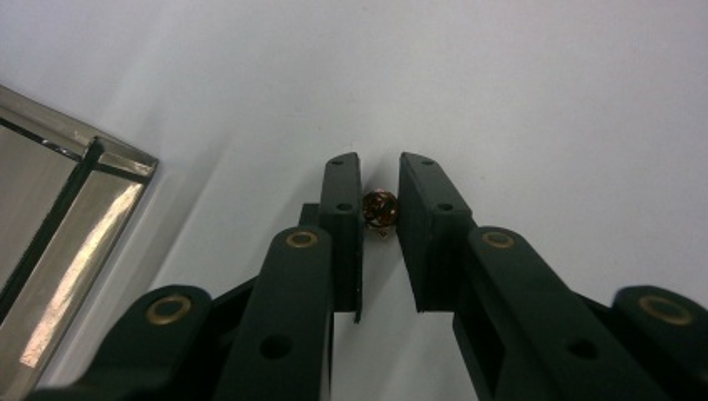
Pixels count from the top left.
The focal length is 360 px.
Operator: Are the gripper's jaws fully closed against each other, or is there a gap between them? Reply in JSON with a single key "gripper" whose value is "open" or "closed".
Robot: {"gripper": "open"}
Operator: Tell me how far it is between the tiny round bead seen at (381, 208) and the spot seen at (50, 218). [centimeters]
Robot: 8cm
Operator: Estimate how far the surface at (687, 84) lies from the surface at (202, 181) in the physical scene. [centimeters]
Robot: 16cm
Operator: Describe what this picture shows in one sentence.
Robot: A black two-fingered gripper has its tips on either side of a small, shiny copper-brown object on a plain white surface, with part of a clear or metallic-looking container at the left edge.
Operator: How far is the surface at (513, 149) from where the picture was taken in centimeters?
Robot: 12cm
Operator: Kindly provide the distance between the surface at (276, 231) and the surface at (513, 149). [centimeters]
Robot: 8cm
